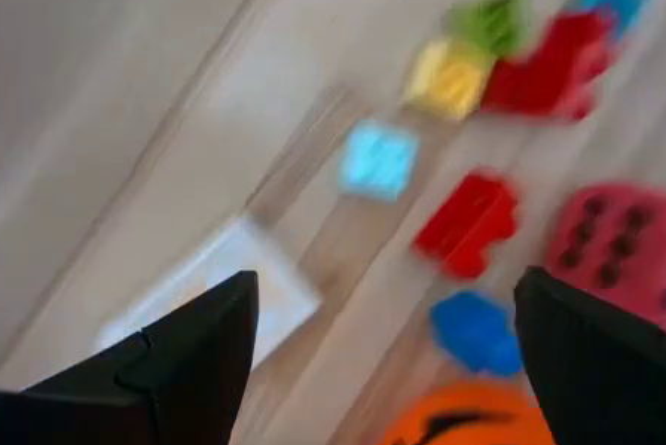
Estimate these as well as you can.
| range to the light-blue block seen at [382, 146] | 0.253 metres. |
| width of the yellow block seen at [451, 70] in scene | 0.038 metres. |
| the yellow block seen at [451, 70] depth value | 0.259 metres. |
